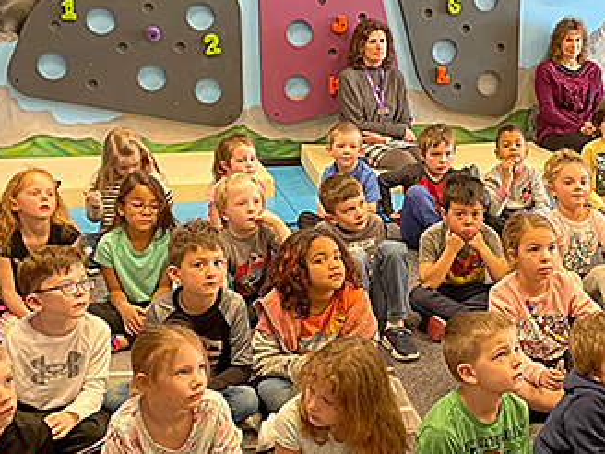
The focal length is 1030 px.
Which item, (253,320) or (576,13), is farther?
(576,13)

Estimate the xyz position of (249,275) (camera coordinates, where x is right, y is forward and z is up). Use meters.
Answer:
(-0.17, 3.57, -0.16)

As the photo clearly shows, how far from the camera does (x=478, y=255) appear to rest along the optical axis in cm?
379

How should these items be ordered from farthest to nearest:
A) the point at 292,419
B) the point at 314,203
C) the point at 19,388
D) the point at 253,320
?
the point at 314,203 → the point at 253,320 → the point at 19,388 → the point at 292,419

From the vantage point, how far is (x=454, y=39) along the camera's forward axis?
230 inches

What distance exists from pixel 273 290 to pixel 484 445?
3.36 ft

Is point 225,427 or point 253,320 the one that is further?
point 253,320

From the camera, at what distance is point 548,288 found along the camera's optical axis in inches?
129

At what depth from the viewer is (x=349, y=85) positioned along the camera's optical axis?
5476 mm

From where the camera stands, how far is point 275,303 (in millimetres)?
3203

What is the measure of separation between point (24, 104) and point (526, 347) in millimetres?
3333

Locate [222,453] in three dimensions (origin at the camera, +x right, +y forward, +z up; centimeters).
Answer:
(-18, 245, -52)

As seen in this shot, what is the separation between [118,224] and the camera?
3866mm

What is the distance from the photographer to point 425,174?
179 inches

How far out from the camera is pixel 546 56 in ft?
19.4

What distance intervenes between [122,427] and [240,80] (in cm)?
348

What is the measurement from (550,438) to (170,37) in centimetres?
361

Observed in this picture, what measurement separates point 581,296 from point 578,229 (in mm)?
399

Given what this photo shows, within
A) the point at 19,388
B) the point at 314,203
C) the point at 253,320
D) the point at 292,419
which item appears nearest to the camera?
the point at 292,419

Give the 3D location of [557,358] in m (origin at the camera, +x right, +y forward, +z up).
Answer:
(0.83, 3.28, -0.43)

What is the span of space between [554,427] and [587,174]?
1305 millimetres

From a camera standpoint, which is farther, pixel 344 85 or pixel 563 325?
pixel 344 85

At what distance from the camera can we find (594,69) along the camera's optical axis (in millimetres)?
5750
